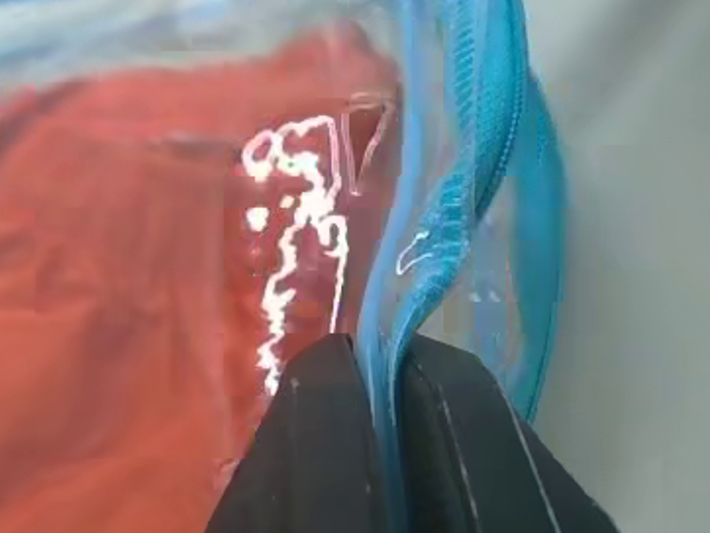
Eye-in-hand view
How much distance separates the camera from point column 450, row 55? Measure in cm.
10.7
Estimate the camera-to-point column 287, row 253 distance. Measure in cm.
14.2
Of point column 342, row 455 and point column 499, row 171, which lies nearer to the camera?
point column 342, row 455
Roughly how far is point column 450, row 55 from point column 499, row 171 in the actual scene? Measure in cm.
1.7
